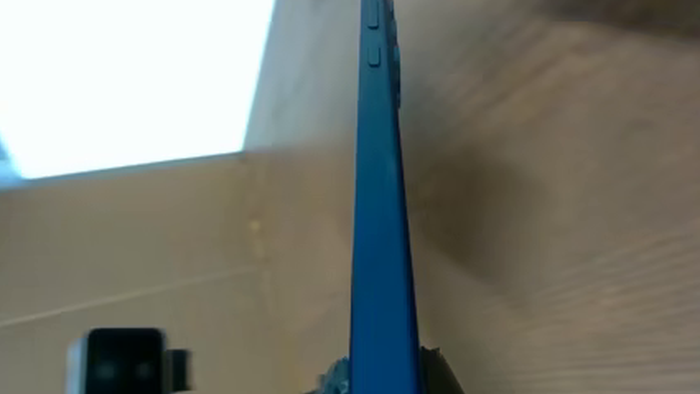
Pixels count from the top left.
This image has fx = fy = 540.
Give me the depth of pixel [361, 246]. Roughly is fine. 0.08 m.
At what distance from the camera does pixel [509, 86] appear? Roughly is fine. 0.28 m.
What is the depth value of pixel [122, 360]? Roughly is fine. 0.27 m.
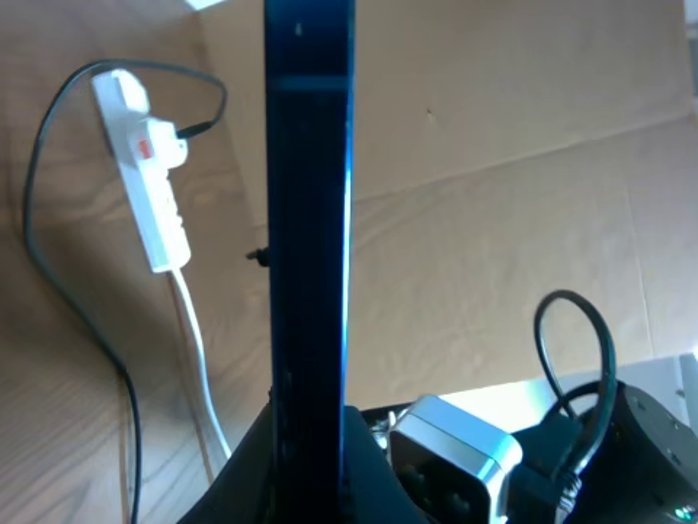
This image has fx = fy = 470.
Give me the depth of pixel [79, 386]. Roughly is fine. 0.34 m.
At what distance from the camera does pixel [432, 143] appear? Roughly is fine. 0.88 m.
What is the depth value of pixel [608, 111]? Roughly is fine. 0.84 m.
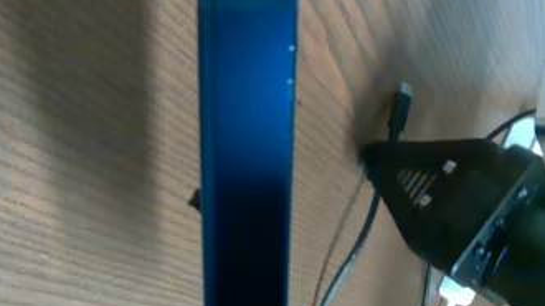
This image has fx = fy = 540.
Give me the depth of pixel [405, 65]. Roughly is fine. 0.34 m.
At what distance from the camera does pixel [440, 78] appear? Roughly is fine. 0.39 m.
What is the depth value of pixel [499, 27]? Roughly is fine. 0.45 m.
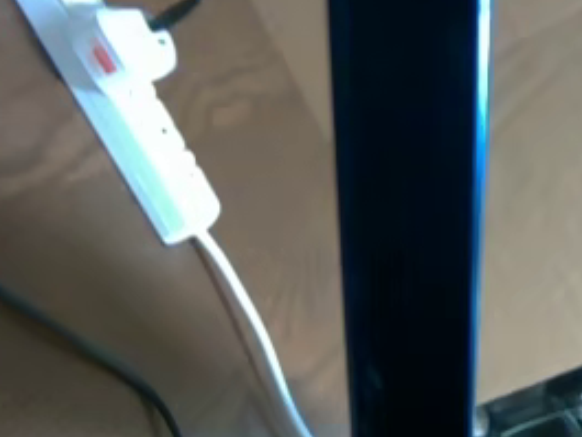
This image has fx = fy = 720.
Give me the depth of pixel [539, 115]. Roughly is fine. 0.83 m.
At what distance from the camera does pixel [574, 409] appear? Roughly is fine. 2.46 m.
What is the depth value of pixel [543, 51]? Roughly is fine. 0.81 m.
